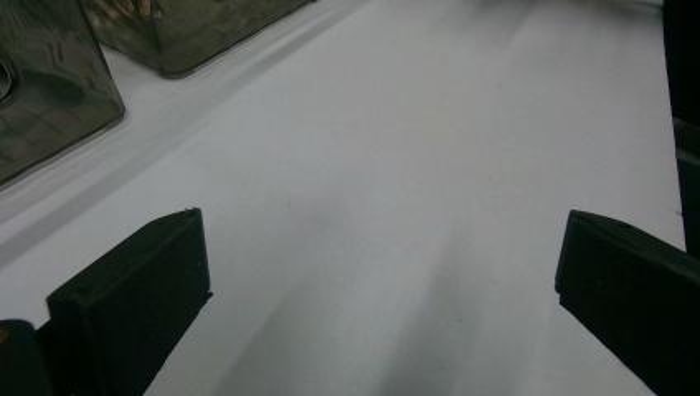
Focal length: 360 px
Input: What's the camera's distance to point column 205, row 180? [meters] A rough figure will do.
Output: Looks like 0.16 m.
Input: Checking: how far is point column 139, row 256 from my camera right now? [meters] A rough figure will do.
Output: Roughly 0.06 m.
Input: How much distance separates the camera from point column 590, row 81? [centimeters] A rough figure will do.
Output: I'd estimate 26 cm.
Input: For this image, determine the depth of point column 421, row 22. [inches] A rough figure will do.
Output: I'd estimate 11 in.
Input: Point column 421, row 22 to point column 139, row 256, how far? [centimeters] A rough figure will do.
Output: I get 28 cm.
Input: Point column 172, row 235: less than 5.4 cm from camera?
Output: No.
